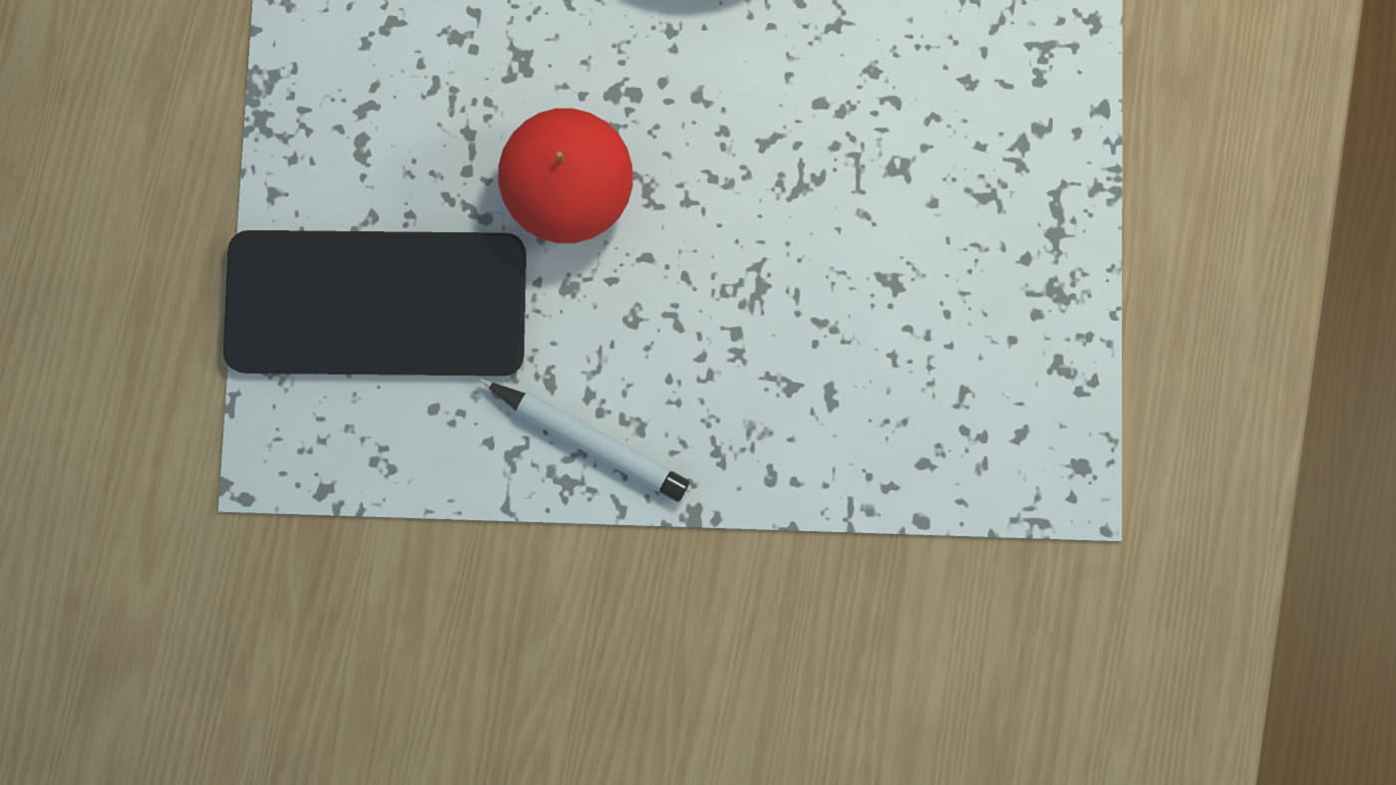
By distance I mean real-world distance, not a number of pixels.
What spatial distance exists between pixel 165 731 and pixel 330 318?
0.704ft

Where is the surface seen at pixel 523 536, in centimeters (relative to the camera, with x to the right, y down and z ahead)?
(-8.6, 7.0, 82.9)

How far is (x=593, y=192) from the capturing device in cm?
79.3

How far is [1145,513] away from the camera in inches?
32.77

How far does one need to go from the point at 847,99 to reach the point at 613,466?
220mm

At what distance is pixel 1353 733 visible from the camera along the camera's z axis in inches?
64.85

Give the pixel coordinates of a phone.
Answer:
(375, 303)

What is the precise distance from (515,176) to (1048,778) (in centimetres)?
38.4

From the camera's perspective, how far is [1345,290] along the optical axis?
170.2 cm

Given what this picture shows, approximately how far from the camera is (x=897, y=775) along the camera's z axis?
0.816 m

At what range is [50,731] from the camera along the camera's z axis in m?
0.816

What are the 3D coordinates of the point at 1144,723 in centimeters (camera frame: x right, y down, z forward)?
(21.6, 16.0, 82.0)

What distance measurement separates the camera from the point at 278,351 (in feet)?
2.720

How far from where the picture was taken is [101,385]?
0.837 m

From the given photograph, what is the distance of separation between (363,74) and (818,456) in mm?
299
